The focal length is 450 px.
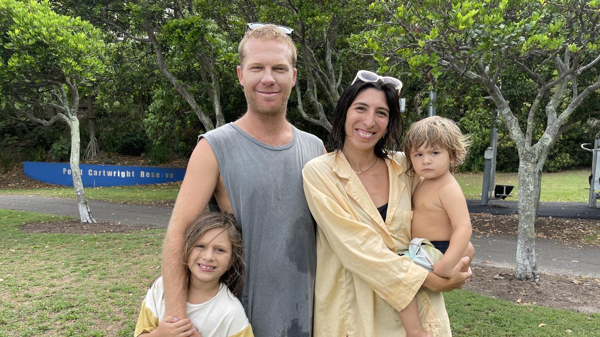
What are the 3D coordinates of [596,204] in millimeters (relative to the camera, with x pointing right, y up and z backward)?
(10383, -1272, -15844)

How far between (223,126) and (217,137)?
0.11 metres

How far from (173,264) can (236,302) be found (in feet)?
1.08

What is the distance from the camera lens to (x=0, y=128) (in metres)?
24.8

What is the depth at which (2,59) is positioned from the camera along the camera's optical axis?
943cm

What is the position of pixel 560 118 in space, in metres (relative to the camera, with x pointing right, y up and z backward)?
(3.87, 0.74, -6.73)

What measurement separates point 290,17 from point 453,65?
179 inches

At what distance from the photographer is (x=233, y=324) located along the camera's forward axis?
1974 mm

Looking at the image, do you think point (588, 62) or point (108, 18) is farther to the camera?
point (108, 18)

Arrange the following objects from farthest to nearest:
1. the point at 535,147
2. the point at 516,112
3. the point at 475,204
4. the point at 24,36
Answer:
the point at 475,204 → the point at 516,112 → the point at 24,36 → the point at 535,147

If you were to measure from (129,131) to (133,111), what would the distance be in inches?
57.9

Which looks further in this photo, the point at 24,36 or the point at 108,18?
the point at 108,18

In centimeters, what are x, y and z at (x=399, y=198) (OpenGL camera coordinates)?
(47, -14, -215)

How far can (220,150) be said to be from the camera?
2055 millimetres

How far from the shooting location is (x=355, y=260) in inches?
75.6

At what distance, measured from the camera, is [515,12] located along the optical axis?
668cm

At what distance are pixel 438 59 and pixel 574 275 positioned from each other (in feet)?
14.8

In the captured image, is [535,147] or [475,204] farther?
[475,204]

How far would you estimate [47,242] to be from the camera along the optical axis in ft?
31.0

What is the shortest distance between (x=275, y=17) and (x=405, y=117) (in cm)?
550

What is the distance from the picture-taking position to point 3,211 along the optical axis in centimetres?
1345

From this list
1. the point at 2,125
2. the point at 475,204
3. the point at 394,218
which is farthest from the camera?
the point at 2,125

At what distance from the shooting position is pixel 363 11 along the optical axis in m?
10.2
